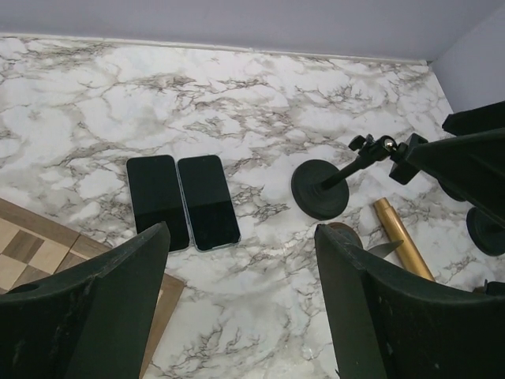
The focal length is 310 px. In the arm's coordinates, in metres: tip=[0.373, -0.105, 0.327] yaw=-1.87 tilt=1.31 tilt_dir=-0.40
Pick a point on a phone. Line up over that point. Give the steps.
Phone: at (207, 200)
Spot straight below the gripper: (170, 293)
Error right in the picture: about 0.042 m
Error up in the picture: about 0.135 m
Picture right, in the arm's axes = (cos(yaw), sin(yaw)) = (cos(-1.87), sin(-1.87)) = (-0.295, -0.956)
Picture up, in the arm's axes = (-sin(yaw), cos(yaw)) = (0.956, -0.295)
Move = error right * picture right + error up * picture up = 0.042 * (-0.295, -0.956) + 0.135 * (0.956, -0.295) = (0.117, -0.080) m
New position = tip + move = (0.373, -0.105) + (0.117, -0.080) = (0.490, -0.185) m
Length of the move = sqrt(0.117^2 + (-0.080)^2) = 0.142 m
Lined up before moving (within 0.02 m)? 0.142 >= 0.02, so no
